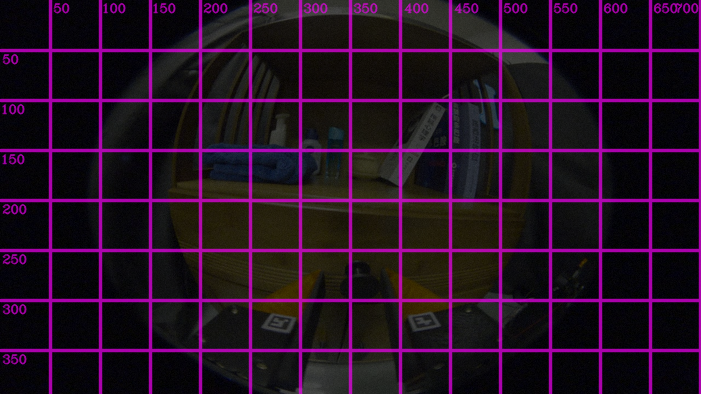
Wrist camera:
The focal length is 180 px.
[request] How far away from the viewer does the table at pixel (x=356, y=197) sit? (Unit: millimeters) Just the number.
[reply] 182
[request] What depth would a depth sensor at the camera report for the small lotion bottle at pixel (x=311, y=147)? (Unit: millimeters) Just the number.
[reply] 432
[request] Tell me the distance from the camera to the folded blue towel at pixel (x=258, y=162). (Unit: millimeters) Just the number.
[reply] 216
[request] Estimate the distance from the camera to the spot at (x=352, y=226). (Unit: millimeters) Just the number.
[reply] 172
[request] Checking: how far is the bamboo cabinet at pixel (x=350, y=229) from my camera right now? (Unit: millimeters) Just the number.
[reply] 173
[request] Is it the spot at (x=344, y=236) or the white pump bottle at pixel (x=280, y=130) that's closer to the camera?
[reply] spot at (x=344, y=236)
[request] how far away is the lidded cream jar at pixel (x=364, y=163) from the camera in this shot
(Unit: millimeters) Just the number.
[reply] 412
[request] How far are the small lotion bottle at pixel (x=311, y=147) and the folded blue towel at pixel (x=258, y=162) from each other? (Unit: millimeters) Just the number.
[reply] 240
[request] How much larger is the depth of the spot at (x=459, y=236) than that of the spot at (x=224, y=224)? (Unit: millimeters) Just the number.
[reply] 25
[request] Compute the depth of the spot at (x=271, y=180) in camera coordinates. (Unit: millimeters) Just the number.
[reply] 231
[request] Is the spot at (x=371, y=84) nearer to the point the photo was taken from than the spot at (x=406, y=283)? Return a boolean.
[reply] false
